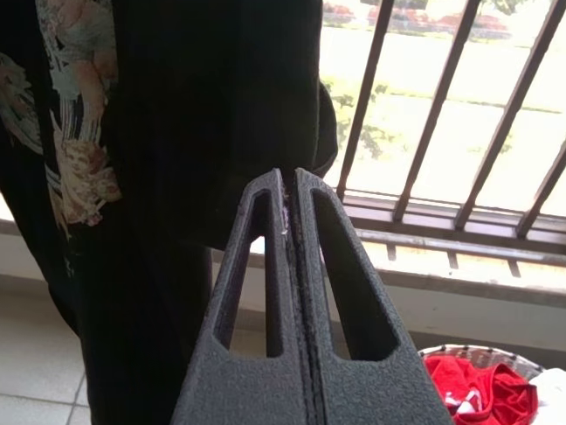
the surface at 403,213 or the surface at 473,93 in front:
surface at 473,93
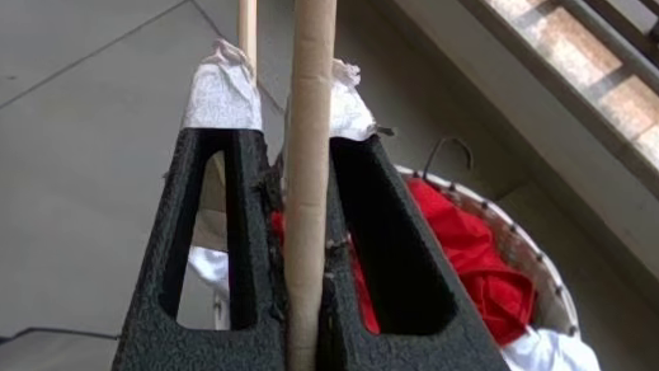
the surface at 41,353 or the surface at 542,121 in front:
surface at 41,353
